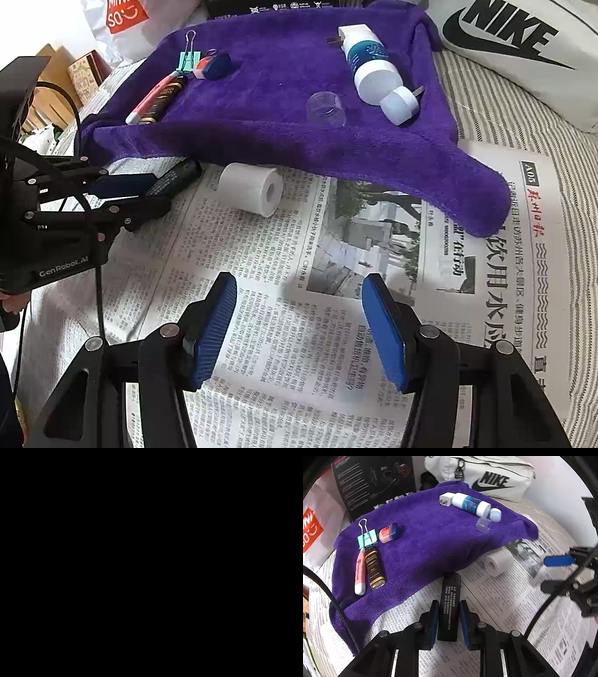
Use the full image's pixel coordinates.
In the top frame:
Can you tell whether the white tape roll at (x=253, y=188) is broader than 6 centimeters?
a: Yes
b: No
b
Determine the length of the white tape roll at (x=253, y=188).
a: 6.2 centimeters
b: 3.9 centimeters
b
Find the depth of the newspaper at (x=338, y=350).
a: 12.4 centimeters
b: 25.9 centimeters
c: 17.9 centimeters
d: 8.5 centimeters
a
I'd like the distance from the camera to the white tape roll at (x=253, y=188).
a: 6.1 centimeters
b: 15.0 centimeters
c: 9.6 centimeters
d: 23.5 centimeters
b
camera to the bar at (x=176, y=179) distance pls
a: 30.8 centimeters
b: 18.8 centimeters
b
